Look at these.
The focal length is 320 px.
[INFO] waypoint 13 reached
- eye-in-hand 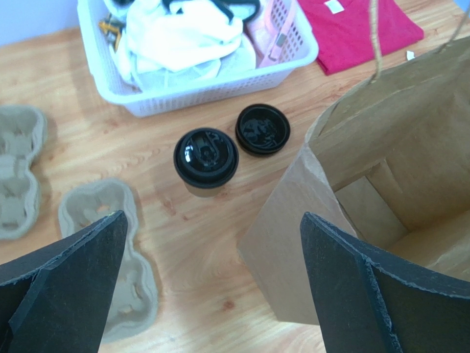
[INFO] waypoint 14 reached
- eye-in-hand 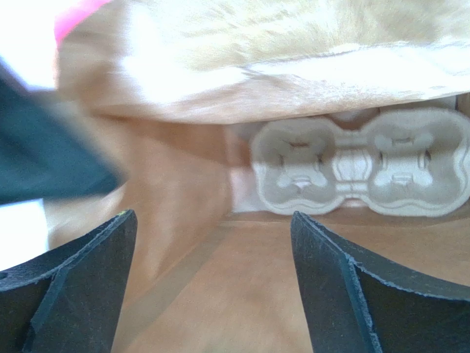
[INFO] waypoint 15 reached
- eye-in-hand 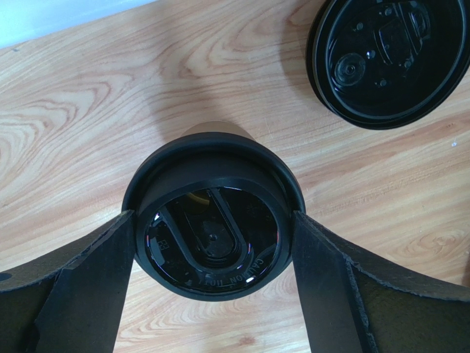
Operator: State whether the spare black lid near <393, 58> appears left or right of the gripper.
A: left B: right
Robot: B
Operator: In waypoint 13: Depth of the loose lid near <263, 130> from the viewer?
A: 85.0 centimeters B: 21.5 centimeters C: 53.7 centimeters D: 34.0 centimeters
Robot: C
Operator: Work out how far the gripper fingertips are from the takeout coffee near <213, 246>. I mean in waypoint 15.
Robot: 1.2 centimeters
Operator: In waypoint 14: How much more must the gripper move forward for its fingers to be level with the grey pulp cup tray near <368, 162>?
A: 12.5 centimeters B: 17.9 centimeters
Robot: B
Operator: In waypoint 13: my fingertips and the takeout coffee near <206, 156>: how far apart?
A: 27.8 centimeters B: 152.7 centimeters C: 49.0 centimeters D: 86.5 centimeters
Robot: A
